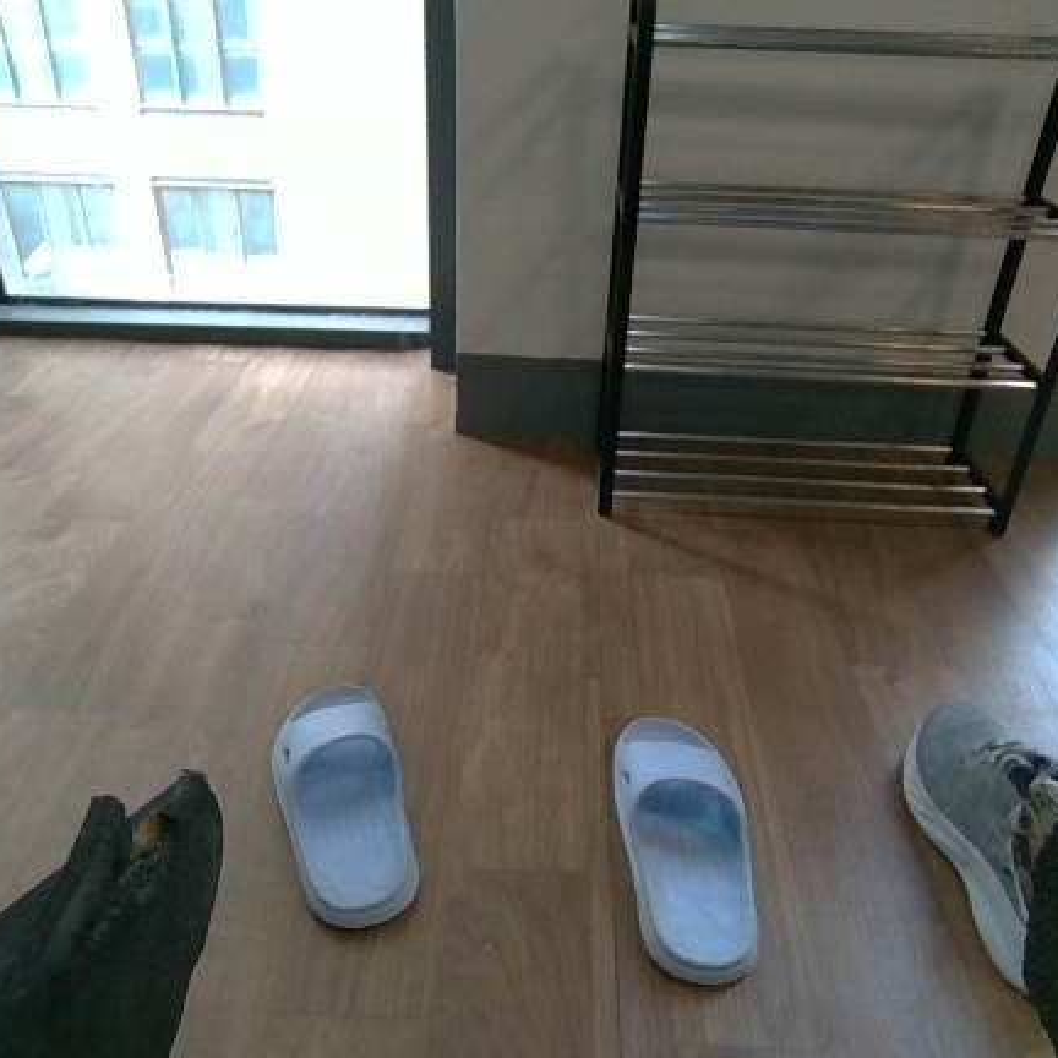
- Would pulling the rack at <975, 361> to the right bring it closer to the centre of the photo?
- No
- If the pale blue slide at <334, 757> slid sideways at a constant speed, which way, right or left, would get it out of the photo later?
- Right
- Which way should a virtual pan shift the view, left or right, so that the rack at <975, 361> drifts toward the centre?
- Right
